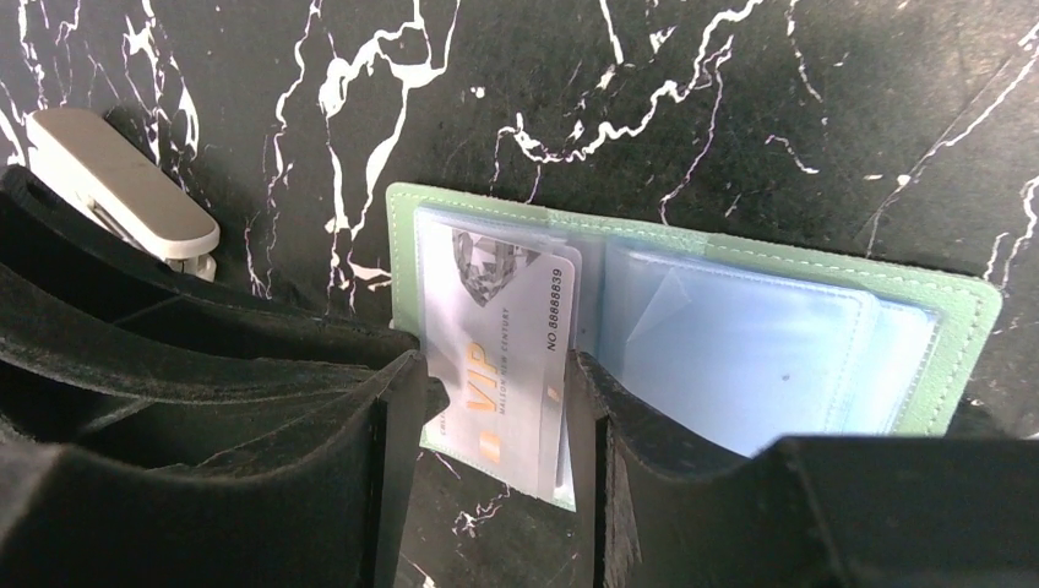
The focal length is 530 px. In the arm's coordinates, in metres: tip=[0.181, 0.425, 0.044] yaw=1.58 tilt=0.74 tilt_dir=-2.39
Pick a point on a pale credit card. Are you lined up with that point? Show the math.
Pale credit card: at (502, 331)
Going straight down, the gripper lands at: (522, 341)
Error right in the image: about -0.007 m
Error up in the image: about 0.001 m
Image right, in the arm's axes = (cos(yaw), sin(yaw)) = (cos(1.58), sin(1.58)) = (-0.009, 1.000)
Image up, in the arm's axes = (-sin(yaw), cos(yaw)) = (-1.000, -0.009)
Move = error right * image right + error up * image up = -0.007 * (-0.009, 1.000) + 0.001 * (-1.000, -0.009) = (-0.001, -0.007) m
Target = tip + move = (0.181, 0.425) + (-0.001, -0.007) = (0.180, 0.418) m
Distance to move = sqrt((-0.001)^2 + (-0.007)^2) = 0.007 m
Lined up (within 0.02 m)? 0.007 < 0.02, so yes
